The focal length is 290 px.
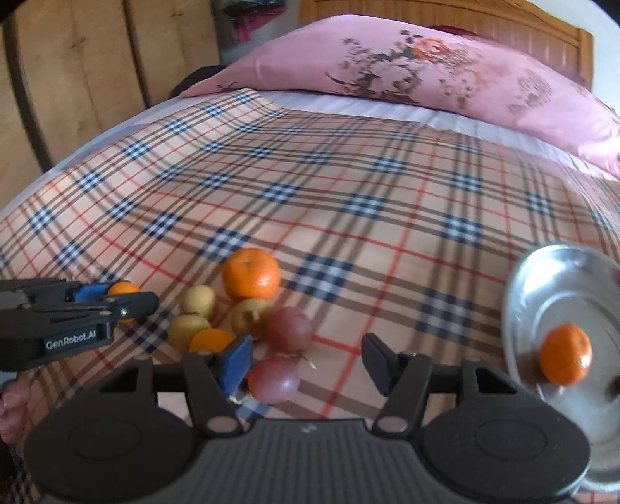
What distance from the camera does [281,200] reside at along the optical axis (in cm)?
30.6

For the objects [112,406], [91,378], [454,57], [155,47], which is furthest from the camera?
[155,47]

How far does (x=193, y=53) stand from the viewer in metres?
1.574

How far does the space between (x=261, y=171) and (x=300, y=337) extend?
26.9 centimetres

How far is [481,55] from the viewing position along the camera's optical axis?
488mm

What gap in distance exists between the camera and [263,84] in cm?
71.8

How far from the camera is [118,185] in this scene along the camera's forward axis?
1.155 ft

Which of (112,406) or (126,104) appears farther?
(126,104)

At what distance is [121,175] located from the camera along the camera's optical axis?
36.1cm

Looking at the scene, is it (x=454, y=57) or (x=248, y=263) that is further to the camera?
(x=454, y=57)

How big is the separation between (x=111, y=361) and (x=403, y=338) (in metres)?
0.211

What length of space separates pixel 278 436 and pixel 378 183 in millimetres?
301

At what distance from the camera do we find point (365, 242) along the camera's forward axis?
0.241 m

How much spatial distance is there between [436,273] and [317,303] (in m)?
0.095

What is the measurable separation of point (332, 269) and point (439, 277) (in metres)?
0.085

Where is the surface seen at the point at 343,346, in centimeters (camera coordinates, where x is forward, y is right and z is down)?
(17.8, 2.1, 4.6)

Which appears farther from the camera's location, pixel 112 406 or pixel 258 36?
pixel 258 36

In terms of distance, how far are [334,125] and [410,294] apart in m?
0.377

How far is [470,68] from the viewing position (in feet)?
1.600

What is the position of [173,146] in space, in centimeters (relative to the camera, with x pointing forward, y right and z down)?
(42.5, -23.2, -21.5)

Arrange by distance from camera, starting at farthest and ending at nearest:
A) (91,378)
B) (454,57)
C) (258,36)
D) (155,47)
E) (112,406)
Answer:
1. (258,36)
2. (155,47)
3. (454,57)
4. (91,378)
5. (112,406)

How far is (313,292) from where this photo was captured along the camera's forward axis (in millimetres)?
212

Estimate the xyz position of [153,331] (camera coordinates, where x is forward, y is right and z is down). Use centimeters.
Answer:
(20.1, -12.2, 4.6)
